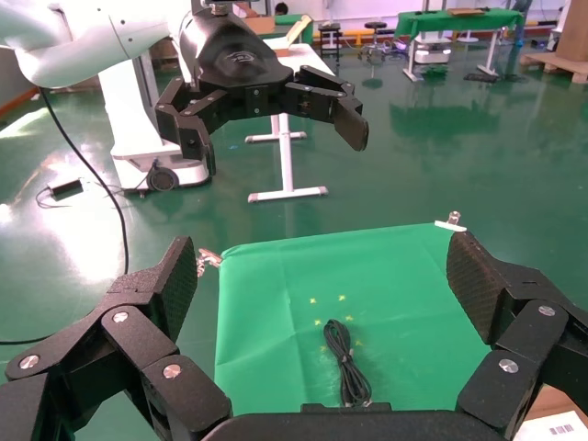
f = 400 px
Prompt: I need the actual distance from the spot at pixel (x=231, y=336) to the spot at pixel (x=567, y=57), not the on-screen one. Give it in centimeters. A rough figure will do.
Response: 431cm.

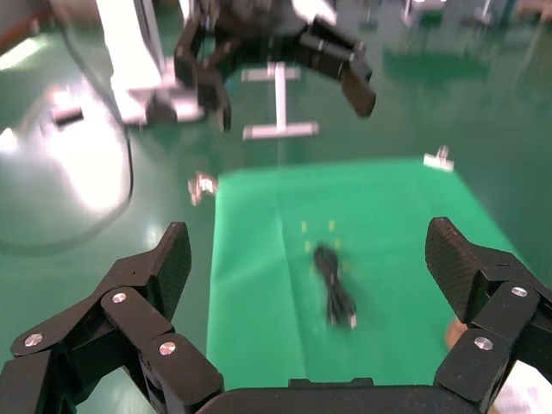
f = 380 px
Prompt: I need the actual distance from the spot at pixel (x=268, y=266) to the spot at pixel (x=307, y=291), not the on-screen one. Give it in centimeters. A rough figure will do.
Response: 8cm.

